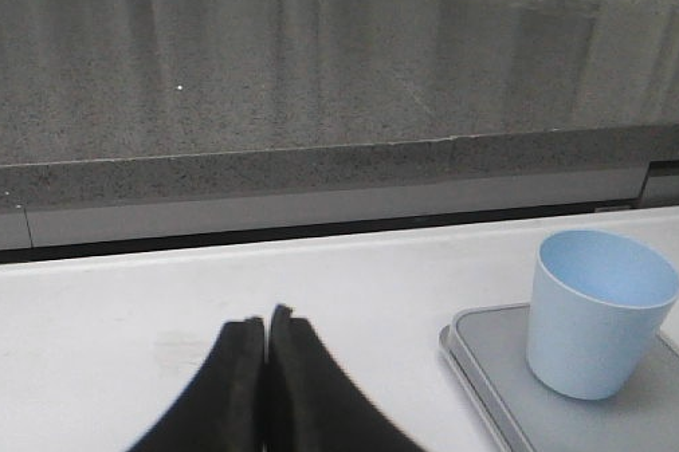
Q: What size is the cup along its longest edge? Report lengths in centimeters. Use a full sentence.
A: Lengthwise, the cup comes in at around 10.0 cm.
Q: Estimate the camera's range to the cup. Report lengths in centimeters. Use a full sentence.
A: The camera is separated from the cup by 35.7 cm.
